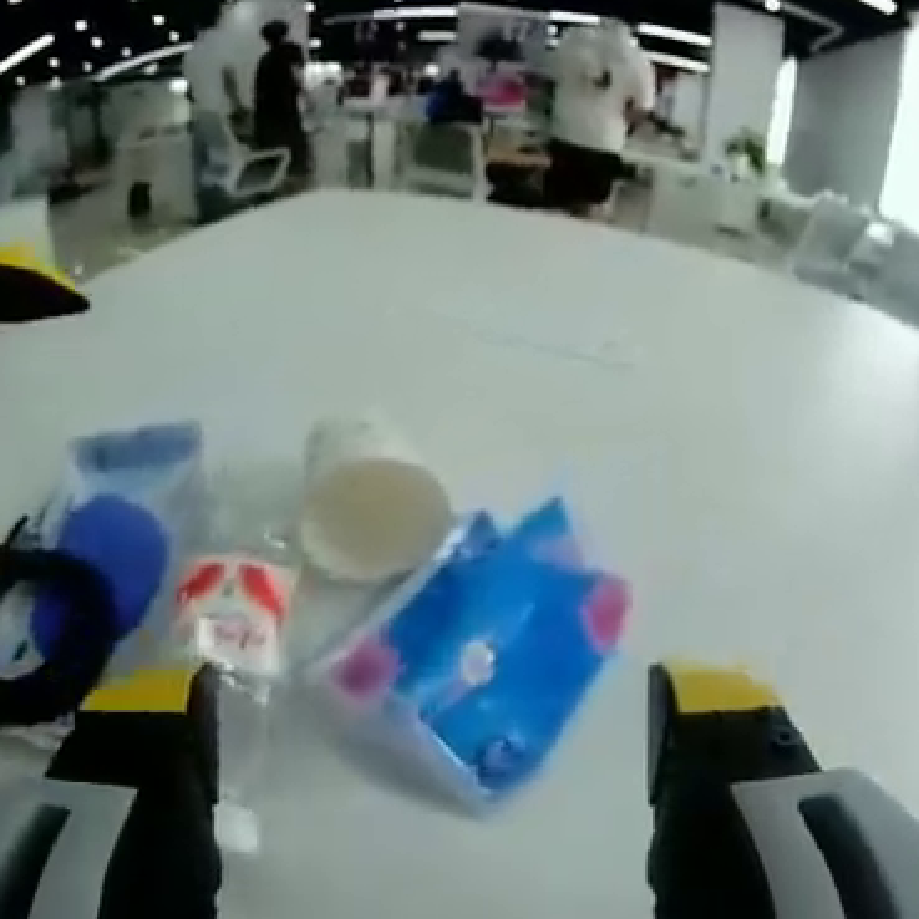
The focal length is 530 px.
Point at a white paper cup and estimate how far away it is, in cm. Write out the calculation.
Position in the image: (377, 511)
Opposite edges: (305, 498), (447, 498)
Span in the image = 447 - 305 = 142 px
Real span ≈ 6.6 cm
Depth = focal length · real span / span in the image = 530 · 6.6 / 142 = 24.6 cm
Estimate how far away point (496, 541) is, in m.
0.24
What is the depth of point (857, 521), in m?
0.30
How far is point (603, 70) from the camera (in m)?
1.96
